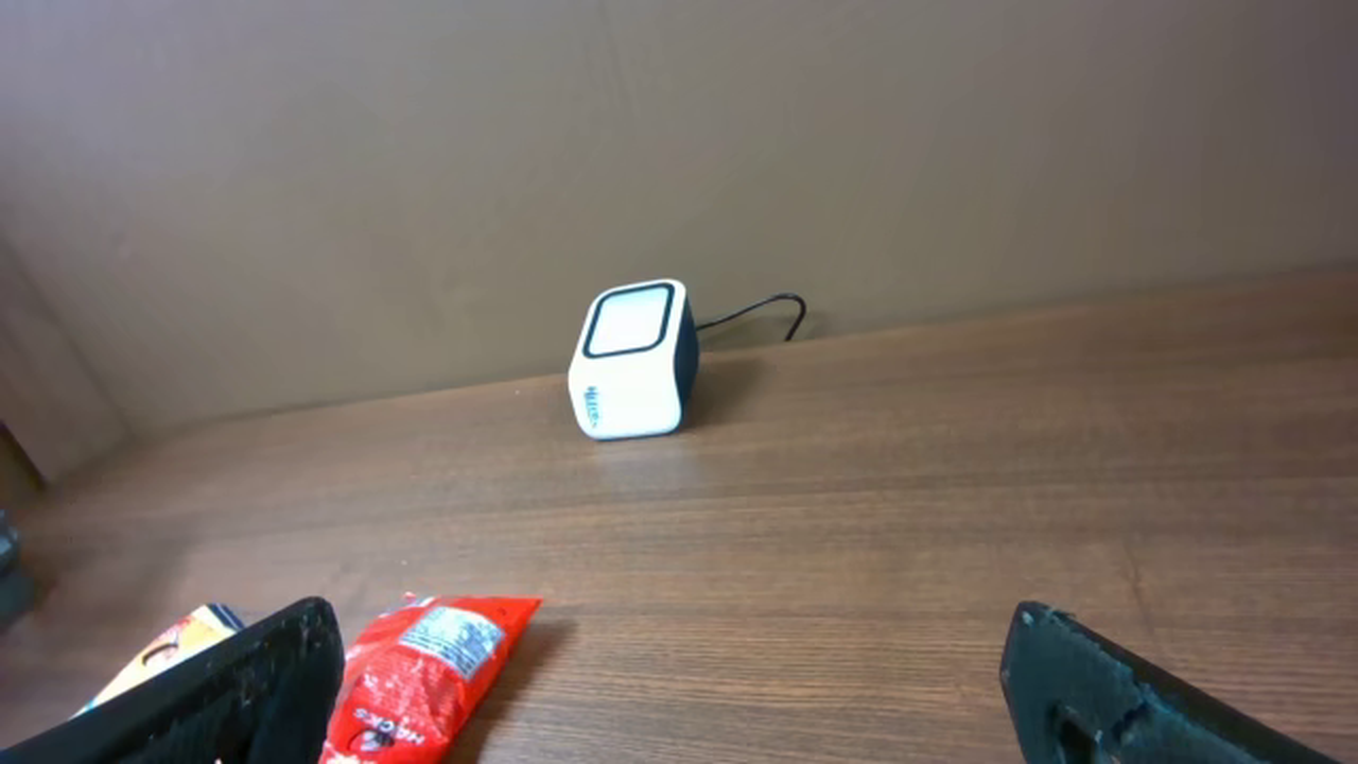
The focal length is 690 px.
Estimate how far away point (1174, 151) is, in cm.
49.5
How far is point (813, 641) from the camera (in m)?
0.32
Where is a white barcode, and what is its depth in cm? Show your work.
Position in the image: (450, 635)
Endpoints: (441, 658), (466, 611)
Size in pixels = √((466 − 441)² + (658 − 611)²) = 53 px
True size ≈ 2.5 cm
Depth = focal length × true size / size in pixels = 690 × 2.5 / 53 = 32.5 cm
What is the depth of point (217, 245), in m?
0.75
